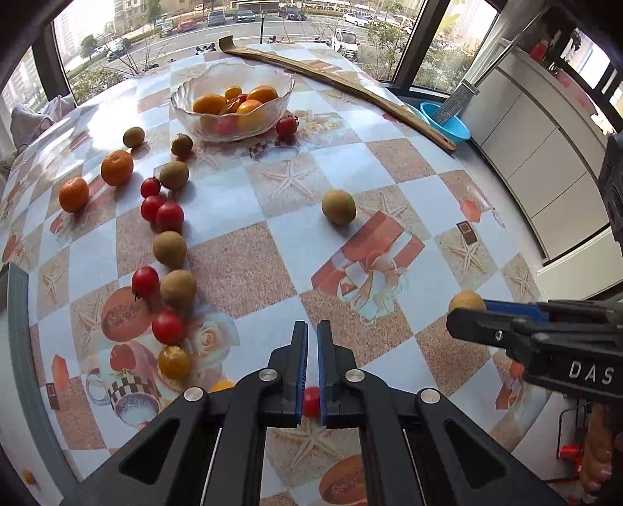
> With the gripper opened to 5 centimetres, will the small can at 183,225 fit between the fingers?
No small can in view
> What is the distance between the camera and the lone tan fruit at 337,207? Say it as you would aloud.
Seventeen centimetres
